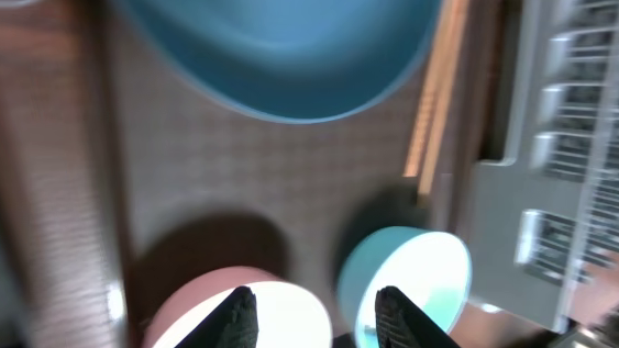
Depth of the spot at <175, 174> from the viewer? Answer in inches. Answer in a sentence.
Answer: The range from the camera to the spot at <175, 174> is 8.3 in.
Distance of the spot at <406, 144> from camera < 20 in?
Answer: Yep.
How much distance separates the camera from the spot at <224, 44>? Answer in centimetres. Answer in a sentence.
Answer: The camera sees the spot at <224, 44> at a depth of 20.4 cm.
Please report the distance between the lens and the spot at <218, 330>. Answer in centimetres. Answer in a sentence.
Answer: The estimated depth of the spot at <218, 330> from the camera is 6.9 cm.
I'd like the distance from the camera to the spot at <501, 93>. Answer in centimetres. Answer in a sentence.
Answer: The camera is separated from the spot at <501, 93> by 33.4 cm.
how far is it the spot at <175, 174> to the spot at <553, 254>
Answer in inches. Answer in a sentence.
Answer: The distance of the spot at <175, 174> from the spot at <553, 254> is about 12.7 in.
